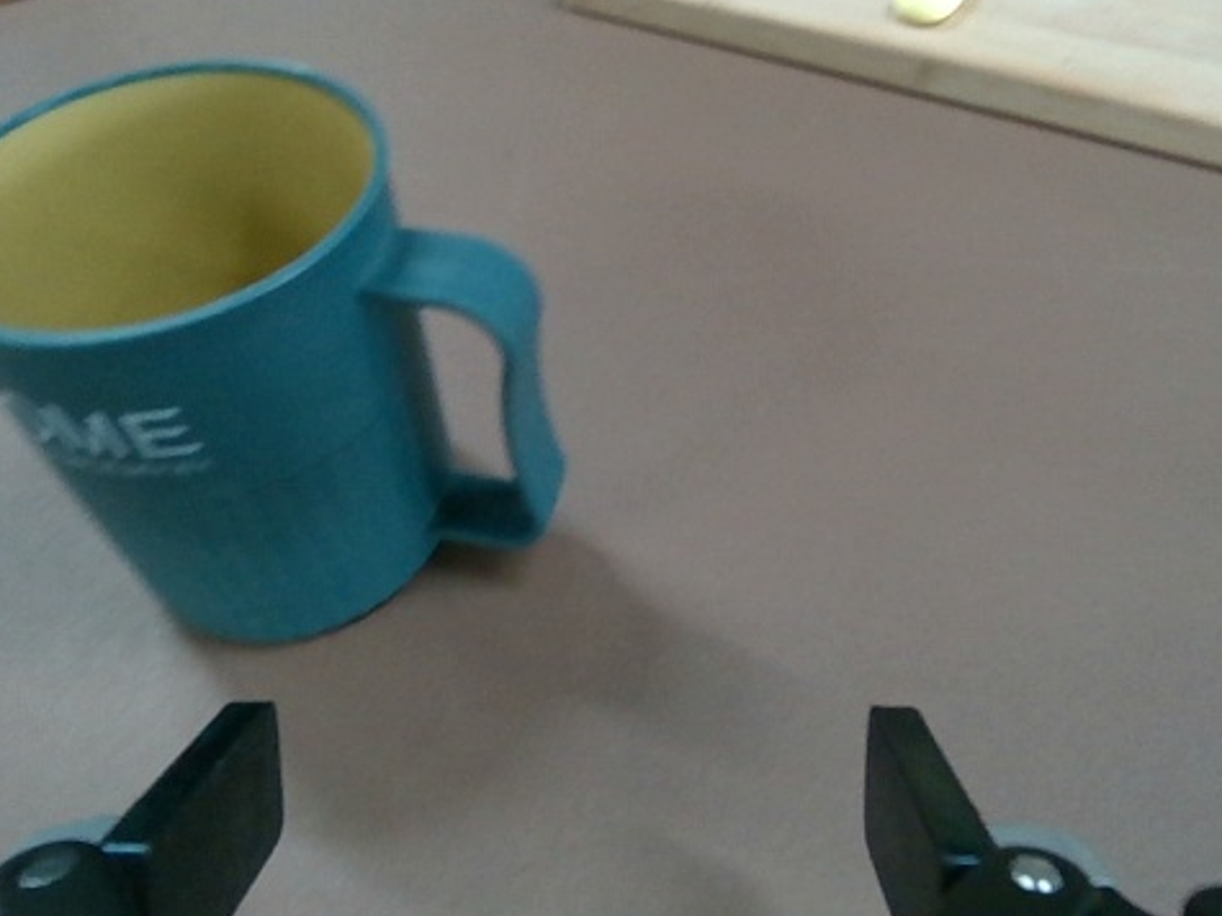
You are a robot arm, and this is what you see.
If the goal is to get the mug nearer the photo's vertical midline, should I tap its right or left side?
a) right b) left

b

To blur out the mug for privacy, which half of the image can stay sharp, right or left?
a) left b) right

b

